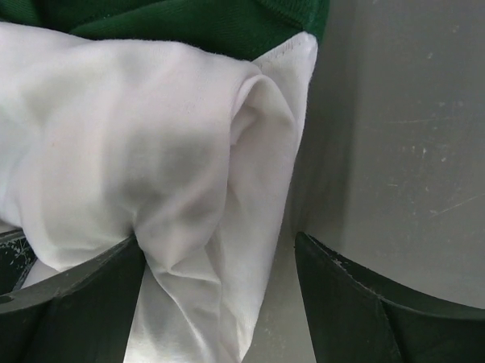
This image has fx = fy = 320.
Operator: To tow the white fabric near (165, 141) further from the centre of the photo, which side of it should the rope be tied to, right or left? Answer in JSON.
Robot: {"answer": "left"}
Operator: If something struck the white fabric near (165, 141) on its left as seen in the photo, would the white fabric near (165, 141) move toward the edge or the middle of the frame? Answer in JSON.
Robot: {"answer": "the middle"}
